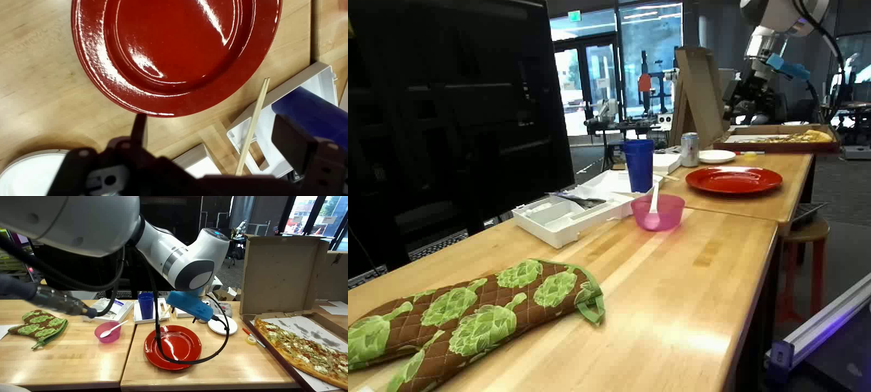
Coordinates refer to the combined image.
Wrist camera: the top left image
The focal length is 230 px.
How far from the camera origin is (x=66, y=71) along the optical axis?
288mm

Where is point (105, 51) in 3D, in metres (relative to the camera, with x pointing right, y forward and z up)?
(-0.082, 0.271, 0.055)

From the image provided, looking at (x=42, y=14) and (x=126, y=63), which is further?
(x=126, y=63)

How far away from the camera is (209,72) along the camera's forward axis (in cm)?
34.0

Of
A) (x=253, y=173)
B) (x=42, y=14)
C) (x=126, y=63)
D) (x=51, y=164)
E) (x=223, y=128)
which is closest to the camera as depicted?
(x=42, y=14)

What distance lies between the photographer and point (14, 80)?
0.276 m

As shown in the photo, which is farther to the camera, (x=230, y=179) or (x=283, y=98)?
(x=283, y=98)

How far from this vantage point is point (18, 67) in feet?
0.883

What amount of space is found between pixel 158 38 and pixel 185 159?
227mm

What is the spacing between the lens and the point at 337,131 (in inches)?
12.32

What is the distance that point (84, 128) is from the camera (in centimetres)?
34.1

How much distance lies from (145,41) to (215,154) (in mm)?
275

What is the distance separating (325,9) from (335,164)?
337 millimetres

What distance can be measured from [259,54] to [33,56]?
11.47 inches

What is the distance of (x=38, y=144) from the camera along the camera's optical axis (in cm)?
33.3

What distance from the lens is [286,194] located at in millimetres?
87

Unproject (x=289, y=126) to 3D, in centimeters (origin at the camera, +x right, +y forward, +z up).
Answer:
(7.0, 14.2, -1.7)
